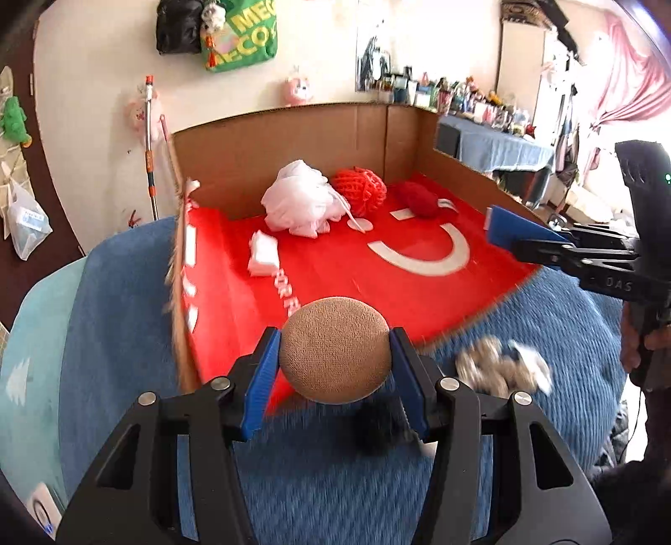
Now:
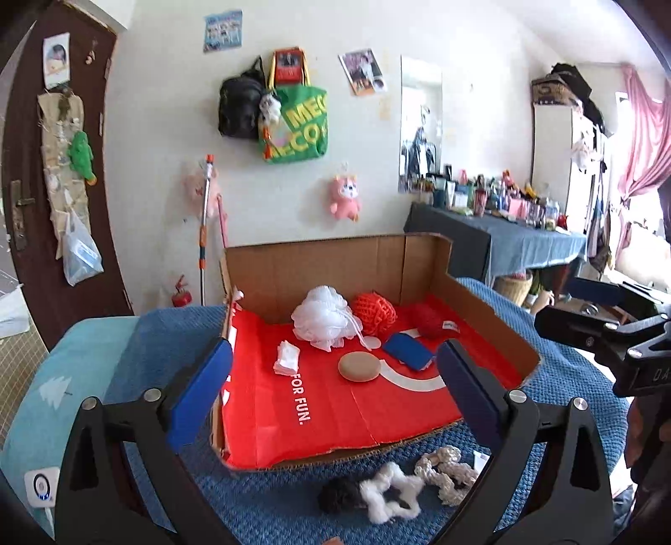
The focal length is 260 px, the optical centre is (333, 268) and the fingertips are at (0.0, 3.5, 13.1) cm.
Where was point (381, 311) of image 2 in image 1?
[369, 184]
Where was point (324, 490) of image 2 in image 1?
[357, 422]
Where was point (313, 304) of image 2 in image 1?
[288, 181]
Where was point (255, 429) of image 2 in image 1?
[239, 353]
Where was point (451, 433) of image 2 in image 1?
[482, 325]
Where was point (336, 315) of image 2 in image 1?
[318, 191]
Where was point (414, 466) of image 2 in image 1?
[456, 366]
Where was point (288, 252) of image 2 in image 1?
[250, 127]
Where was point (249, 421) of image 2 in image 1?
[229, 341]
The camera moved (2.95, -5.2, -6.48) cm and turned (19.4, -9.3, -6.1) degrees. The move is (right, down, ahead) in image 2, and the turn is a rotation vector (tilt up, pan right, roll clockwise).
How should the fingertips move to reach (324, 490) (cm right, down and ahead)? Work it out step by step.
Match in image 1: (357, 422)
Lens distortion: too large to triangulate
Depth by eye ≈ 16.8 cm
Right of the camera ≈ -0.7 cm
Down from the camera ≈ 19.9 cm
From the fingertips = (right, down, depth) - fingertips = (-0.7, 19.9, 16.8) - (0.0, 3.5, 13.1) = (-0.7, 16.4, 3.7) cm
Would closing now pinch that exact spot? no
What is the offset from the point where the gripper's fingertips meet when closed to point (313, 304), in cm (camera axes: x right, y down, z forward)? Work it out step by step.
Match in image 1: (288, 181)
Lens distortion: too large to triangulate
Depth by eye ≈ 35.5 cm
Right of the camera = (x - centre x) · depth / focal length = (313 - 333) · 35.5 / 260 = -2.7 cm
Down from the camera = (y - centre y) · depth / focal length = (304 - 268) · 35.5 / 260 = 4.9 cm
From the fingertips = (right, down, depth) - fingertips = (-2.7, 4.9, 35.5) - (0.0, 3.5, 13.1) = (-2.7, 1.4, 22.4) cm
Would closing now pinch that exact spot? no
